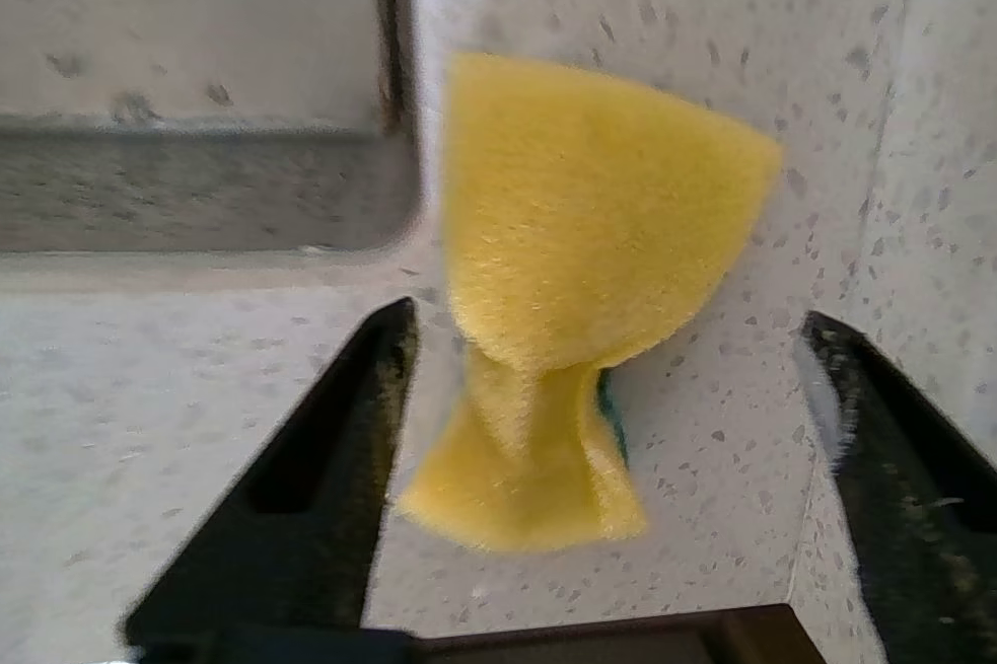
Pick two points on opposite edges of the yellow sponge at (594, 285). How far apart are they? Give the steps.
Actual span ~ 10.6 cm
Opposite edges: (563, 547), (619, 78)
Span in the image = sqrt((619 - 563)**2 + (547 - 78)**2) = 472 px
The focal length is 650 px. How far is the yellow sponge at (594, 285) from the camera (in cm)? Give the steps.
Depth = focal length * actual span / span in the image = 650 * 10.6 / 472 = 14.6 cm
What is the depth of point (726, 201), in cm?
14.0
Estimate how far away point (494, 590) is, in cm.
19.1
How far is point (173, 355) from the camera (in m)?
0.154
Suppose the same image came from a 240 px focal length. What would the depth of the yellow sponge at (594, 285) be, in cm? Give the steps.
Depth = focal length * actual span / span in the image = 240 * 10.6 / 472 = 5.4 cm
